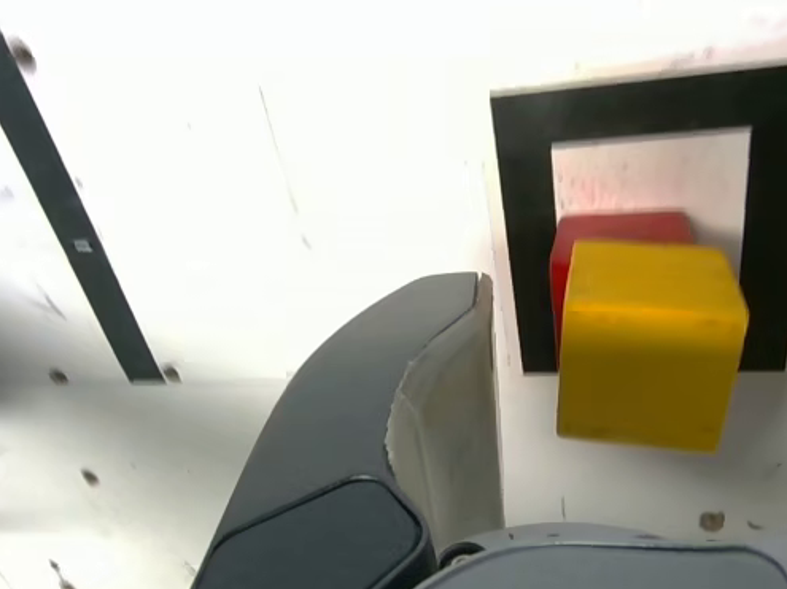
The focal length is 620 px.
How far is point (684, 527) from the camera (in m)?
0.27
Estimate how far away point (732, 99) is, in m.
0.19
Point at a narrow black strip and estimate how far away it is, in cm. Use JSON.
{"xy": [65, 208], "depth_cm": 24.9}
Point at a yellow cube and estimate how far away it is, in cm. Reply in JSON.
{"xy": [647, 342], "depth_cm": 14.3}
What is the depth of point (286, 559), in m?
0.07
